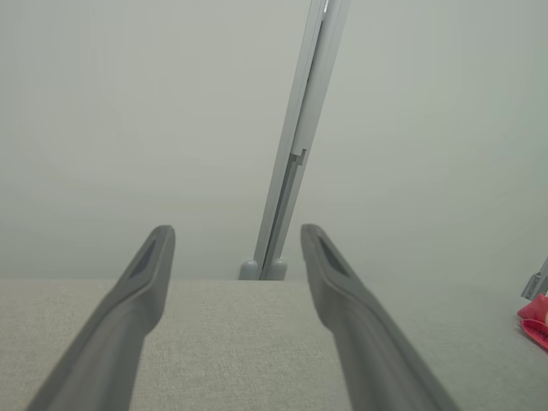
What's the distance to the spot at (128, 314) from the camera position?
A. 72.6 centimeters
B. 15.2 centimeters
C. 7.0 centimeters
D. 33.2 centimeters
C. 7.0 centimeters
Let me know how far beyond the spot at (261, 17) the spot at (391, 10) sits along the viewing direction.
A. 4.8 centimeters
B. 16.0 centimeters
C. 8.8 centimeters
C. 8.8 centimeters
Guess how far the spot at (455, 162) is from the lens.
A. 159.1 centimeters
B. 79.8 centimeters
B. 79.8 centimeters
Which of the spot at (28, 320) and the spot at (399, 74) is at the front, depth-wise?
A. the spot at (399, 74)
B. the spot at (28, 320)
B. the spot at (28, 320)
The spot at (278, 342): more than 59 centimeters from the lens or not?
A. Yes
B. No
B. No
